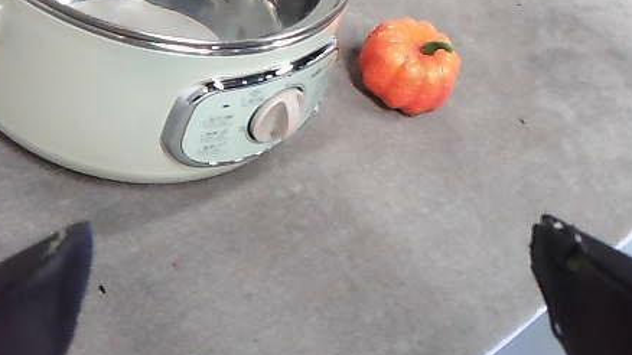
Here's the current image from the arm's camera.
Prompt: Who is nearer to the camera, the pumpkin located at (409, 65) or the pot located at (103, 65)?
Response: The pot, it seems.

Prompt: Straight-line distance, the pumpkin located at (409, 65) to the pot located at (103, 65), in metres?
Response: My estimate is 0.261 m.

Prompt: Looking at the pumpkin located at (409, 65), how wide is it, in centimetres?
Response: Around 8.2 cm, I'd say.

